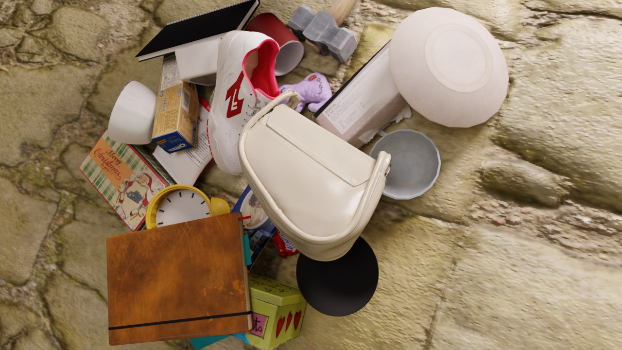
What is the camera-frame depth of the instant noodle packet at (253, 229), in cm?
71.0
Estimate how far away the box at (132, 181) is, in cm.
84.3
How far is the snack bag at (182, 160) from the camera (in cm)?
81.2
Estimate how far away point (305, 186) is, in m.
0.58
